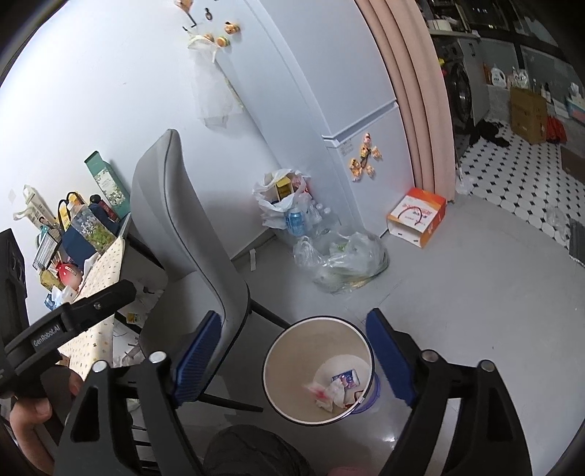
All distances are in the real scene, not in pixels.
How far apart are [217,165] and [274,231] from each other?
0.497 meters

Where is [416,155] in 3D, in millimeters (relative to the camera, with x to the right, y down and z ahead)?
(598, -463, 894)

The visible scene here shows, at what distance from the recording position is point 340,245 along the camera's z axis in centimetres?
91.9

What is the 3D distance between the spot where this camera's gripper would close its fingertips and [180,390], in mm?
81

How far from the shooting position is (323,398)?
0.535 meters

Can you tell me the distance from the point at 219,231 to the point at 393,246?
0.921 meters

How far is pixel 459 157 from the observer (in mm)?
1153

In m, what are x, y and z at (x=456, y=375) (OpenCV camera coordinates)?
(0.060, 0.046, 0.057)

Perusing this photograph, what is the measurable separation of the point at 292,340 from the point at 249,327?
0.609 meters

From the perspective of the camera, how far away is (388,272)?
3.026ft

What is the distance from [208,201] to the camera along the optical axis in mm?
1104

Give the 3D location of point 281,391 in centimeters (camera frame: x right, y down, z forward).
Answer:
(-2.6, 32.3, 44.5)

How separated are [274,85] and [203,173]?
0.573 m

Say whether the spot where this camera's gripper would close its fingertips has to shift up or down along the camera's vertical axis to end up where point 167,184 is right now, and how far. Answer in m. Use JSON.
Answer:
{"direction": "up", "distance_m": 0.173}

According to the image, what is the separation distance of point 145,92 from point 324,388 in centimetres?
135.9

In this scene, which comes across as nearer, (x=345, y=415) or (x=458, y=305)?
(x=345, y=415)

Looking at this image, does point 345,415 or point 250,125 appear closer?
point 345,415

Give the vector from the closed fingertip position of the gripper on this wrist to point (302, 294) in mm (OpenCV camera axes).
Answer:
(44, 169, 920)

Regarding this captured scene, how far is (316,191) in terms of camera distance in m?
1.050

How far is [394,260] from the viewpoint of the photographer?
3.101 feet

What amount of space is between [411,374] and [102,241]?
826mm

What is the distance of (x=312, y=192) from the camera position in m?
1.088

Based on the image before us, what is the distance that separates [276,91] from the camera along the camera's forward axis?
66.3 centimetres

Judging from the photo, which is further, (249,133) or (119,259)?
(249,133)

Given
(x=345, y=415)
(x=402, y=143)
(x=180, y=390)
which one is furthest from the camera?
(x=402, y=143)

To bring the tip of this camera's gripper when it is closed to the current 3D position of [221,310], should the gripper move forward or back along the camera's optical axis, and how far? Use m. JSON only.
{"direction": "forward", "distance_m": 0.454}

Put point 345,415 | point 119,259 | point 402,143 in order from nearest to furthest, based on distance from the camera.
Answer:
point 345,415, point 119,259, point 402,143
